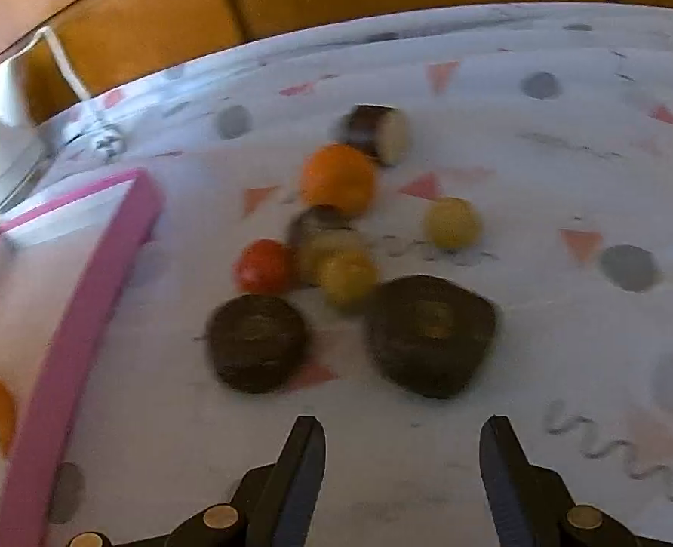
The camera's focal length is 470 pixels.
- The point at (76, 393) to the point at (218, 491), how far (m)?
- Estimated: 0.100 metres.
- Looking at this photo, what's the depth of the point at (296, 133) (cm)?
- The depth is 32.5 centimetres.
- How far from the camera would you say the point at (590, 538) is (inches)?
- It's about 2.4 inches away.
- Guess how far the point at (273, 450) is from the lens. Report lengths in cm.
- It's about 16.5 centimetres away.
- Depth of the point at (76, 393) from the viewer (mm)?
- It's roughly 203 millimetres from the lens.
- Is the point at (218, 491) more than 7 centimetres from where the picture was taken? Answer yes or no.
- yes
